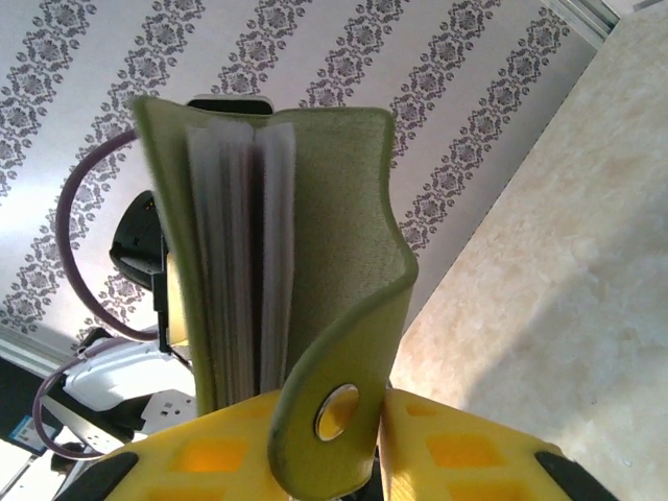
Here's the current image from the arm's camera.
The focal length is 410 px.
What's the distance to the spot at pixel (x=448, y=302) from the camera position? Roughly is fine. Use a full sentence. Answer: The camera sees the spot at pixel (x=448, y=302) at a depth of 27 in.
What's the distance to the spot at pixel (x=445, y=454) from the camera position? Roughly is fine. Use a full sentence. Answer: The camera sees the spot at pixel (x=445, y=454) at a depth of 3 in.
What's the distance to the spot at pixel (x=251, y=156) from the camera position? Roughly is fine. Use a full sentence. Answer: The camera sees the spot at pixel (x=251, y=156) at a depth of 3 in.
